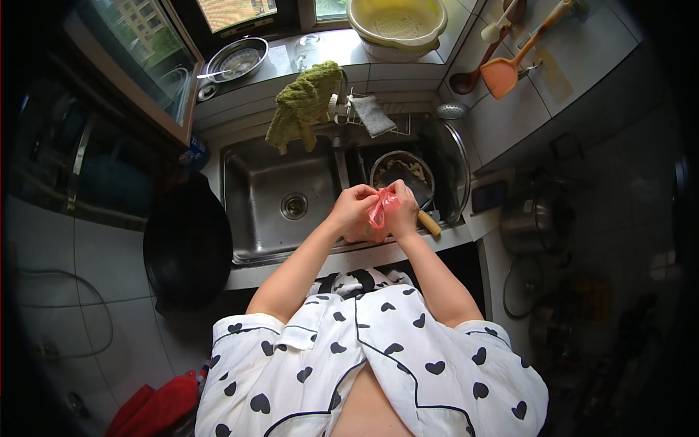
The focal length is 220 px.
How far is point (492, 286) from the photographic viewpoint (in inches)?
23.07

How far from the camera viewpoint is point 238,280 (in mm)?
582

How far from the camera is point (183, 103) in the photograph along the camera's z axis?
0.423 m

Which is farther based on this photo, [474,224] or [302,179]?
[302,179]

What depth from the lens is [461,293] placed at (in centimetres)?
32.9

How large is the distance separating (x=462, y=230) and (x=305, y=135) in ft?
1.747

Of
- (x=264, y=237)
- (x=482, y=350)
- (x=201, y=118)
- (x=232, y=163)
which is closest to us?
(x=482, y=350)

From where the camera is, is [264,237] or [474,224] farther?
[264,237]

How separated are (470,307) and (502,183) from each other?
50.2 cm

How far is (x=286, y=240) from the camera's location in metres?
0.824

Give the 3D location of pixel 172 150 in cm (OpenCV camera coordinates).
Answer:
(-44.2, -15.9, 43.3)

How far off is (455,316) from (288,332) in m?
0.267

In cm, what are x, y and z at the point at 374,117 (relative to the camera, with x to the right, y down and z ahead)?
(7.6, -23.8, 52.1)

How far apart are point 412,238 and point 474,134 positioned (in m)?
0.389

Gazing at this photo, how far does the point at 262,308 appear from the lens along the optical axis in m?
0.308

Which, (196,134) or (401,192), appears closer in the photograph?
(401,192)

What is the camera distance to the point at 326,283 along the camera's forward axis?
0.513 m

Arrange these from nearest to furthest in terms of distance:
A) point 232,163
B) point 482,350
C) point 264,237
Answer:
point 482,350 → point 232,163 → point 264,237

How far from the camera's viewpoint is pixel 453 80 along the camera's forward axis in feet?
1.615

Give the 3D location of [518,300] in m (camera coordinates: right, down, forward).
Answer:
(0.607, 0.306, 0.559)

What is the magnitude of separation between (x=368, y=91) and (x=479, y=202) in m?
0.512

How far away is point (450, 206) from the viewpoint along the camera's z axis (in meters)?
0.669

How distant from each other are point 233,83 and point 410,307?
68.9 cm
